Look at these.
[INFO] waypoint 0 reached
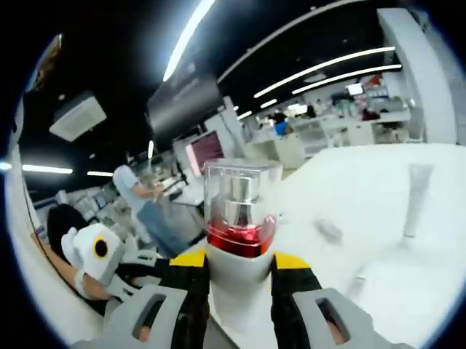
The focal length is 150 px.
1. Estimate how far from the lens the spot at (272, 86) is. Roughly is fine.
4.2m
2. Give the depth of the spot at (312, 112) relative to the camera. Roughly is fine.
3.9m
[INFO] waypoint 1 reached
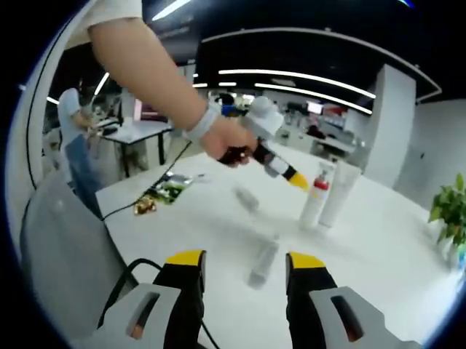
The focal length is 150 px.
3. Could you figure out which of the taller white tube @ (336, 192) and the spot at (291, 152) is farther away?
the spot at (291, 152)
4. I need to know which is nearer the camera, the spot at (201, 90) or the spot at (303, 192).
the spot at (303, 192)
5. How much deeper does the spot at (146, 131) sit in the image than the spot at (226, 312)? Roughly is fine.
0.4m
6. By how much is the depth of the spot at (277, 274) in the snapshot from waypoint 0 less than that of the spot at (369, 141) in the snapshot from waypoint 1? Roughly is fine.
2.0m
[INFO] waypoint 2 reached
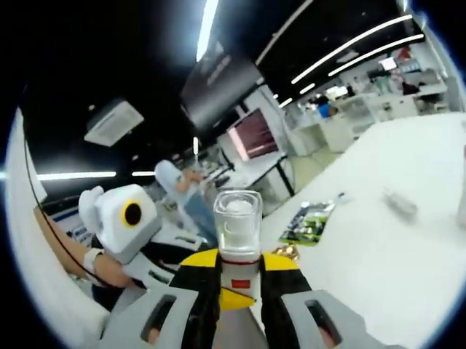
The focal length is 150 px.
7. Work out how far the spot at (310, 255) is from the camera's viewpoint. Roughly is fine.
0.3m
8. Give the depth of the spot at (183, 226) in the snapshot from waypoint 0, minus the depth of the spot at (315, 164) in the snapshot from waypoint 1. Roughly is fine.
0.9m
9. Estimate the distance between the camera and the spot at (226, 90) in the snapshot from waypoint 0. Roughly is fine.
4.1m
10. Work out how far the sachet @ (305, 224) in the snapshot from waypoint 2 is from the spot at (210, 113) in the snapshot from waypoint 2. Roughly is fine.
0.7m
